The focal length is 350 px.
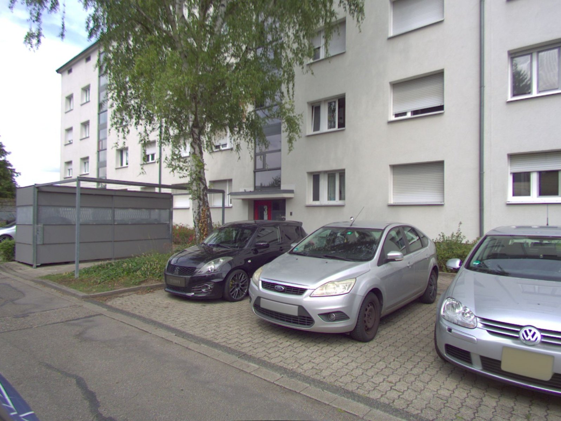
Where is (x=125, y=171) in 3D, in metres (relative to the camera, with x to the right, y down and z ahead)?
(-10.37, -2.56, 23.23)

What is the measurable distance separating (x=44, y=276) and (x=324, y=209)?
9.04m

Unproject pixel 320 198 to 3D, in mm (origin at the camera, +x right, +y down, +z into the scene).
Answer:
(1581, -476, 13814)

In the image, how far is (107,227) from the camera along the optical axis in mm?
11331

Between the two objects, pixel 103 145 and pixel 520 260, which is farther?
pixel 103 145

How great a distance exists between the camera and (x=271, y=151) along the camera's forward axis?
1520 centimetres

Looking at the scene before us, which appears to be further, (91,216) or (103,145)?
(103,145)

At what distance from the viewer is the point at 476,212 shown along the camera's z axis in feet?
33.4

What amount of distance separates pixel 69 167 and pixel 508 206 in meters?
32.1

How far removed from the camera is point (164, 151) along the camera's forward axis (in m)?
20.3

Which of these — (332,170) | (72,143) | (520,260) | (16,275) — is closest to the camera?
(520,260)

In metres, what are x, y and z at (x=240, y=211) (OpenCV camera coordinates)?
(-1.86, 0.04, 16.25)

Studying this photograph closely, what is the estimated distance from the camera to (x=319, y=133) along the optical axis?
13560mm

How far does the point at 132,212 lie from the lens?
1199cm

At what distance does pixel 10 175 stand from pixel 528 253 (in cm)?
3083

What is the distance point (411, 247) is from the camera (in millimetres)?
5668

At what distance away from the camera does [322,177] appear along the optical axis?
542 inches

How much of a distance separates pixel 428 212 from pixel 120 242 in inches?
395

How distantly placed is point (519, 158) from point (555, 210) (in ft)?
5.39

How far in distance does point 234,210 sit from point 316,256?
11.5 meters

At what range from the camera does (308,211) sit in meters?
13.8

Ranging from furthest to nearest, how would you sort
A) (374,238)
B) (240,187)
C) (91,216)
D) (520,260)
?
(240,187) → (91,216) → (374,238) → (520,260)

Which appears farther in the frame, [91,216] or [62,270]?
[91,216]
